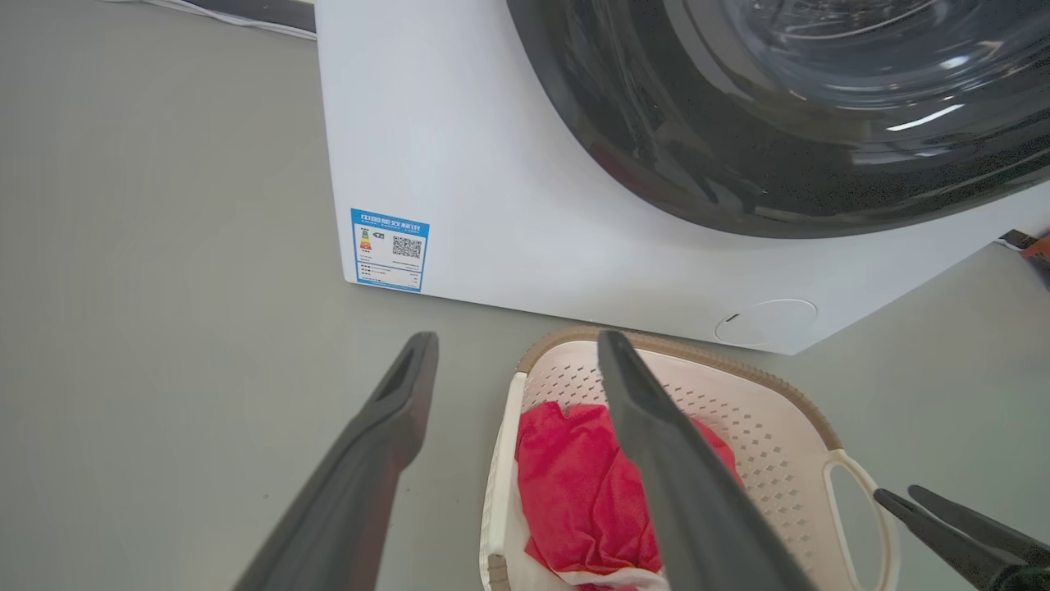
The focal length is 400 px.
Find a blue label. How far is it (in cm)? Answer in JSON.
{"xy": [390, 249], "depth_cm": 42.1}
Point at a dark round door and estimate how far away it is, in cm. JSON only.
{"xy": [737, 123], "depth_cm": 27.5}
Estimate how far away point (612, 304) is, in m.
0.478
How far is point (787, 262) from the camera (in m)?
0.401
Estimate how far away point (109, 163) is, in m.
0.426
